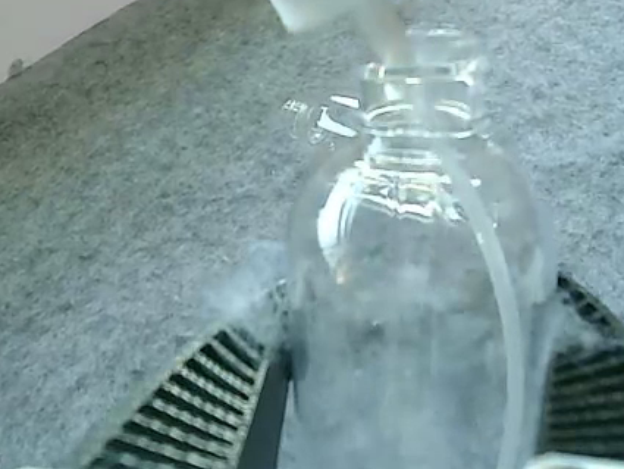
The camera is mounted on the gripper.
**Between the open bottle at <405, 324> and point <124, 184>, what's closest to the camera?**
That's the open bottle at <405, 324>.

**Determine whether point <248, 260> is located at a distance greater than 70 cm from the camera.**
Nope

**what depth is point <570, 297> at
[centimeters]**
I'd say 11.9 cm.

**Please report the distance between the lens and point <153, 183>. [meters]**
Estimated at 0.336 m.

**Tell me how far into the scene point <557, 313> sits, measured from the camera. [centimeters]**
Roughly 11.6 cm.

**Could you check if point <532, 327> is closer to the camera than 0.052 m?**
Nope

